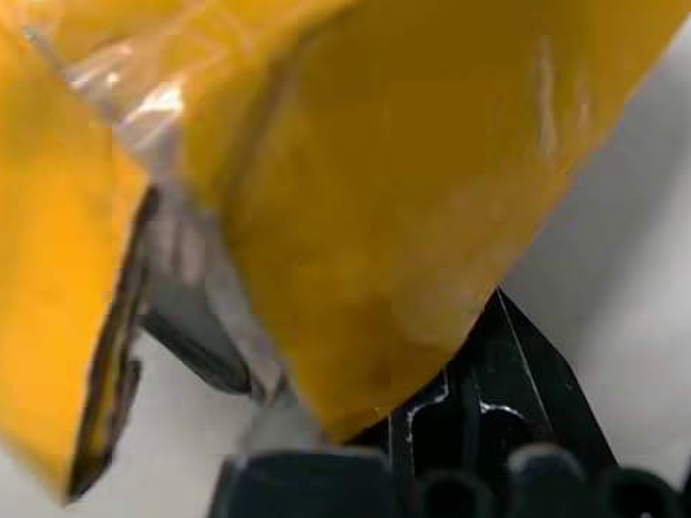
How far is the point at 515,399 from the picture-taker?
6.5 cm

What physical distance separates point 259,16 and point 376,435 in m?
0.046

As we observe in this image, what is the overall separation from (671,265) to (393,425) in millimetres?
71

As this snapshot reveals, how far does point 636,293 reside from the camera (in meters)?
0.100

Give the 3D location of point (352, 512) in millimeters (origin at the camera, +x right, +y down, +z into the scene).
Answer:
(1, 23, 53)

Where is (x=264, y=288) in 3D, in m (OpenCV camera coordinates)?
(-0.008, 0.003, 0.061)

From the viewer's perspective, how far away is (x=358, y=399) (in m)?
0.064

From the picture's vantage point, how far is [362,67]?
0.057m

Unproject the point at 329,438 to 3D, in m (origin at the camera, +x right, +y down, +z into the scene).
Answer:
(-0.002, 0.020, 0.065)

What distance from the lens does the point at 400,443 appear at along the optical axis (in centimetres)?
6.2

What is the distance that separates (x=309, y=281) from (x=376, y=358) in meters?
0.011

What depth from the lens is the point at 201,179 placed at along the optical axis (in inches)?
2.04

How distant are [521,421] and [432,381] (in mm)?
11

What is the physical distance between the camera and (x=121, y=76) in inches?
2.08

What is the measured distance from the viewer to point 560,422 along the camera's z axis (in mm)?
62

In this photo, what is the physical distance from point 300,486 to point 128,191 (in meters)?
0.032

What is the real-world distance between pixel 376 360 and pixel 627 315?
0.057 metres

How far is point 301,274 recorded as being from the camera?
0.204ft
